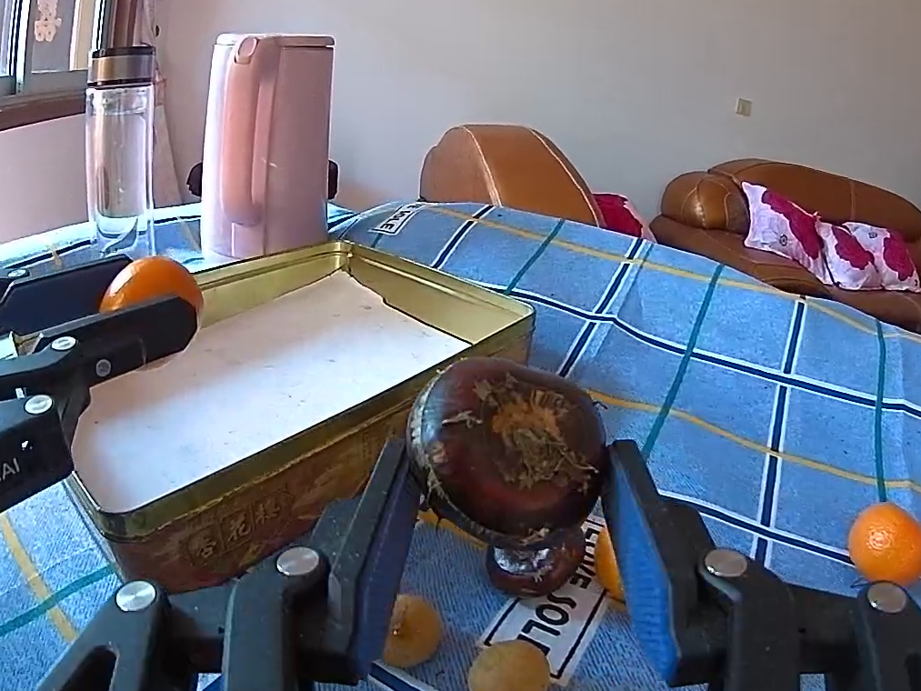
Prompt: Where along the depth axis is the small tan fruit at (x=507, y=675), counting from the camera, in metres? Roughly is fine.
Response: Around 0.15 m.

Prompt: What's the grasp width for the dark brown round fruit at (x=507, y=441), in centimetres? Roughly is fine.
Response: I'd say 4 cm.

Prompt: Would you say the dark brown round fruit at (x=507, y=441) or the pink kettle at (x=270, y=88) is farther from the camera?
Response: It would be the pink kettle.

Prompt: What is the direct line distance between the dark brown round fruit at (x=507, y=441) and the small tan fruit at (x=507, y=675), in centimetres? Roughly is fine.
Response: approx 10 cm

